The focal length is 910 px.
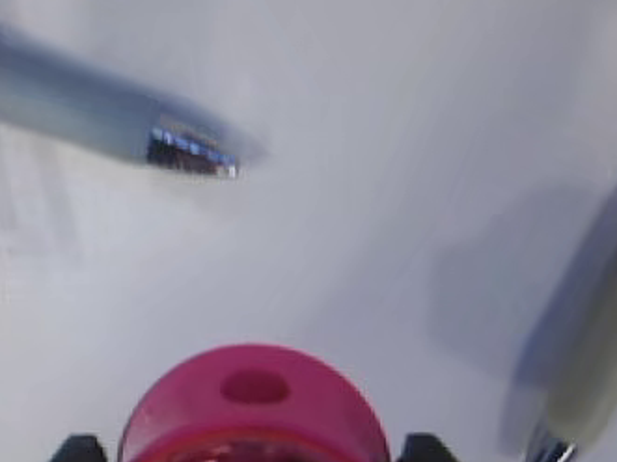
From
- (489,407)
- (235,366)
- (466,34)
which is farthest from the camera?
(489,407)

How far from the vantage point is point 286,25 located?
6.28 inches

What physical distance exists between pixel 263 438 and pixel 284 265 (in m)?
0.080

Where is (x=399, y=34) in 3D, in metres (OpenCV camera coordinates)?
(0.015, -0.033, 0.159)

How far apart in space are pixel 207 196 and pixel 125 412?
2.09 inches

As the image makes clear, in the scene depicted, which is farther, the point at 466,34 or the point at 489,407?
the point at 489,407

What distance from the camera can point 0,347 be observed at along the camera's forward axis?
0.616 ft

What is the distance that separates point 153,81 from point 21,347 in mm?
65

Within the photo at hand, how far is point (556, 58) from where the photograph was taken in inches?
6.25

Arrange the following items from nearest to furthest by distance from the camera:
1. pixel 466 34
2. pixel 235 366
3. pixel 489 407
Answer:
1. pixel 235 366
2. pixel 466 34
3. pixel 489 407

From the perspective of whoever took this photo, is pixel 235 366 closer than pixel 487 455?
Yes

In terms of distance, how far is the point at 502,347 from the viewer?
180 millimetres

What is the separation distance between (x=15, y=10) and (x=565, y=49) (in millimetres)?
95

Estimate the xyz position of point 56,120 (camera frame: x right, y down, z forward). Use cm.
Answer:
(-4.4, -1.9, 15.9)

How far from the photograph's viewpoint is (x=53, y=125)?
0.160 m

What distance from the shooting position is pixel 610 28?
156 millimetres

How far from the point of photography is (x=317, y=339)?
0.598ft

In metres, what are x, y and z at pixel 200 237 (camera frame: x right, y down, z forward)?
(-0.021, 0.001, 0.176)

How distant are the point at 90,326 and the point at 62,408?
0.022 m

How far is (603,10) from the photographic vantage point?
15.5 centimetres

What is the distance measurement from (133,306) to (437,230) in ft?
0.203

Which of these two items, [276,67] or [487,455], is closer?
[276,67]

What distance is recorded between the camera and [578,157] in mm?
165
